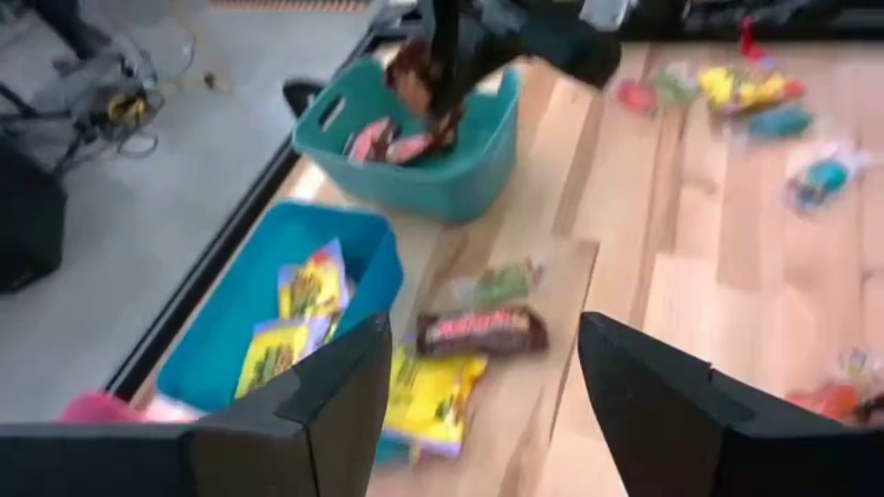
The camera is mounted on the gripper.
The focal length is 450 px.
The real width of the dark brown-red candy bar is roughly 3cm.
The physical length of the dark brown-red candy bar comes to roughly 10cm.
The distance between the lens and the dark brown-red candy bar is 33cm.
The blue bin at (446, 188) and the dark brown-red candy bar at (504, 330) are 12cm apart.
